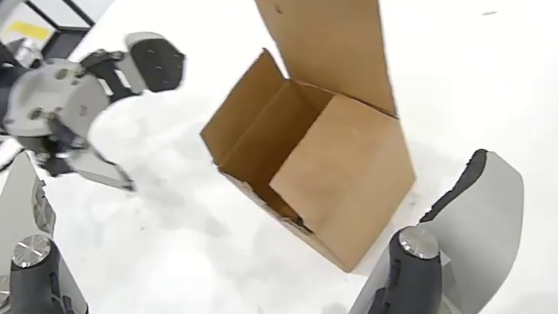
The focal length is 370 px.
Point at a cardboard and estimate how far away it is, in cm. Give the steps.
Pixel: (313, 143)
Opposite edges: (226, 98), (400, 124)
Span in pixels = √((400 - 226)² + (124 - 98)²) = 176 px
Actual span ≈ 10.2 cm
Depth = focal length × actual span / span in pixels = 370 × 10.2 / 176 = 21.4 cm
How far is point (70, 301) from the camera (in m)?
0.079
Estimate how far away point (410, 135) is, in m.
0.271
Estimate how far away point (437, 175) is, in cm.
24.6
